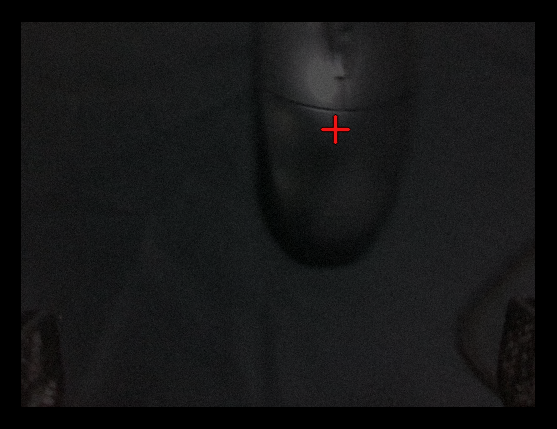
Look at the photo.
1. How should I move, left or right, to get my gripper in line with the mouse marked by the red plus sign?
right
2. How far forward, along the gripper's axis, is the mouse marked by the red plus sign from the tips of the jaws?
about 97 mm
